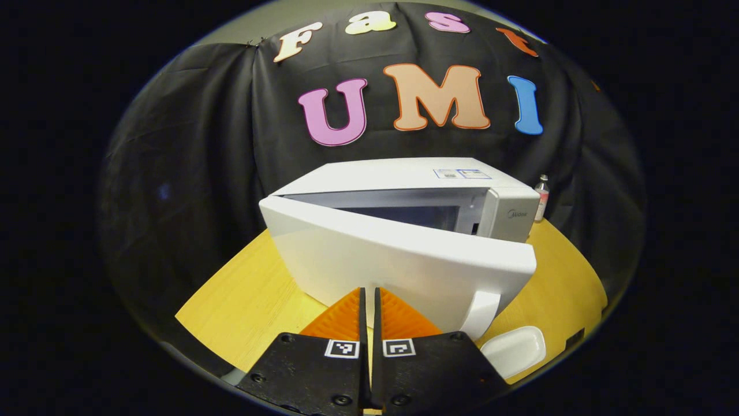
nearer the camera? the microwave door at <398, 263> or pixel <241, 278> The microwave door at <398, 263> is nearer.
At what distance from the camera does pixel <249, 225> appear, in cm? About 78.4 cm from the camera.
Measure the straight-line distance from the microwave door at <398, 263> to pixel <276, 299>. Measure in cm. The distance is about 35.0 cm.
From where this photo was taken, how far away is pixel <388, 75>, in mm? I'd estimate 477 mm.
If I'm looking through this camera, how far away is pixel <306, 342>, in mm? It's 65 mm away.
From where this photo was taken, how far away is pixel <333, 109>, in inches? Pixel <333, 109> sits about 23.5 in away.
